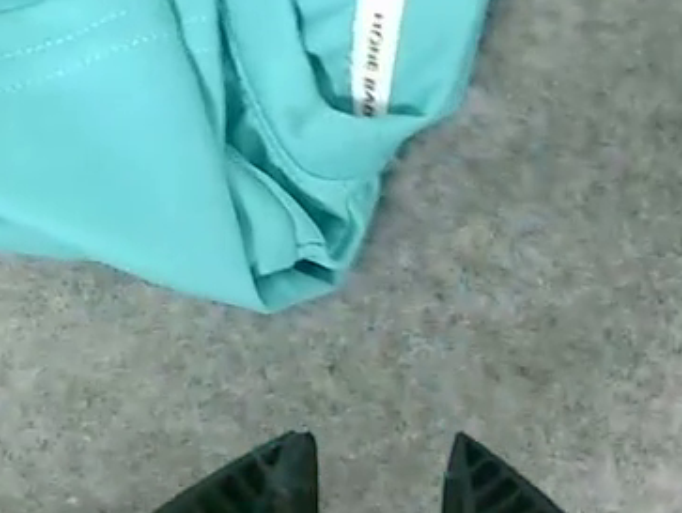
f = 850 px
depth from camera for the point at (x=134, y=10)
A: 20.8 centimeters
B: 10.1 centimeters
A
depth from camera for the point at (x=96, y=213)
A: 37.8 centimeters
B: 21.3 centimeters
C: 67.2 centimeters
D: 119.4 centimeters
B
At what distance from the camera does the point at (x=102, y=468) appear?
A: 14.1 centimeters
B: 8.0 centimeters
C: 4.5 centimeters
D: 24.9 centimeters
D
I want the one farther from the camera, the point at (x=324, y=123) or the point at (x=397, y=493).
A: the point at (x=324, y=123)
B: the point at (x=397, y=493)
B
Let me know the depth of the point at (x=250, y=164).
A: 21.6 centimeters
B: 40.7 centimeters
A
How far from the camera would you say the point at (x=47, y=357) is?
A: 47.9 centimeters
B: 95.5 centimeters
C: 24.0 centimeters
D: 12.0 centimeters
C
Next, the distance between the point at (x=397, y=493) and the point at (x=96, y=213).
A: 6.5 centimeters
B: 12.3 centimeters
B
